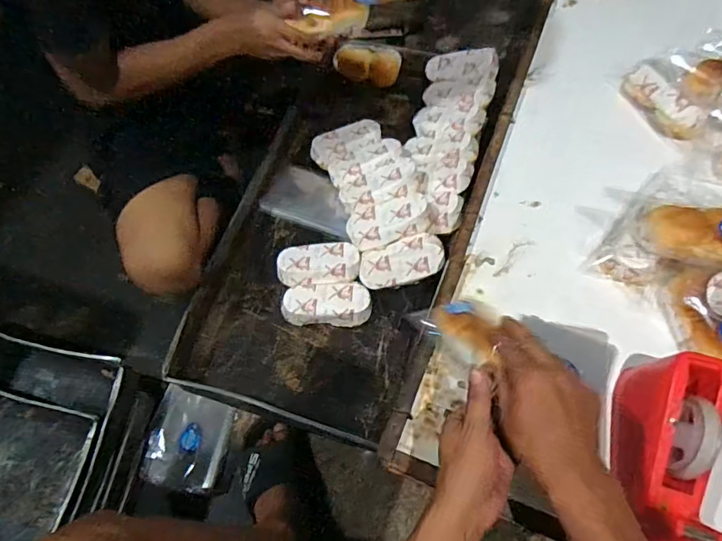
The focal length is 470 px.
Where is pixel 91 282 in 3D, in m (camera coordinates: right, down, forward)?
(-0.620, 0.028, 1.034)

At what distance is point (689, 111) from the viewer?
76.2 centimetres

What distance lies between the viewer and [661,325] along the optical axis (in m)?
0.632

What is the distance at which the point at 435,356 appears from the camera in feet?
1.995

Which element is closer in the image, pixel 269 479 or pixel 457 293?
pixel 457 293

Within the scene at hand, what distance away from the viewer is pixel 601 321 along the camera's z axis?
64.1 cm

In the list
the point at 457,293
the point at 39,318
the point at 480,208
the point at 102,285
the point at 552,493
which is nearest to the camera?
the point at 552,493

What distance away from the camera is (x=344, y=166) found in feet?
2.844

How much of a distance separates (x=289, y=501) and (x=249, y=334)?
0.915 feet

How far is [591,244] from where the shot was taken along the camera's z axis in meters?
0.688

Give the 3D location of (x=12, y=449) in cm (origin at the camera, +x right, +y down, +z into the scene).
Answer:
(-52.3, 26.8, 65.0)

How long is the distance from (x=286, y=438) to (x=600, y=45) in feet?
3.037

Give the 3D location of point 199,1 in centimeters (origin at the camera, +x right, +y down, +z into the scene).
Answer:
(-30.7, -50.4, 90.5)

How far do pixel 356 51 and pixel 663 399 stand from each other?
848 millimetres

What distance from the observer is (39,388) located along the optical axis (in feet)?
2.308

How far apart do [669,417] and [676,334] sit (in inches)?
6.23

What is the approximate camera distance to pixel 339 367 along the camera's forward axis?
742mm

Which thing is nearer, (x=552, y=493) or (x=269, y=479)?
(x=552, y=493)

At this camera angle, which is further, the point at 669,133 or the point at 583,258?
the point at 669,133

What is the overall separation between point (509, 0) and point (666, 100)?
1086 mm

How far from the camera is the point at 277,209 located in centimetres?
88.9

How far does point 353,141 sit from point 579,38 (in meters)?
0.464

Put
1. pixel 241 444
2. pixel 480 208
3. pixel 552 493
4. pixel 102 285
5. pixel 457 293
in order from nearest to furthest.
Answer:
pixel 552 493, pixel 457 293, pixel 480 208, pixel 241 444, pixel 102 285
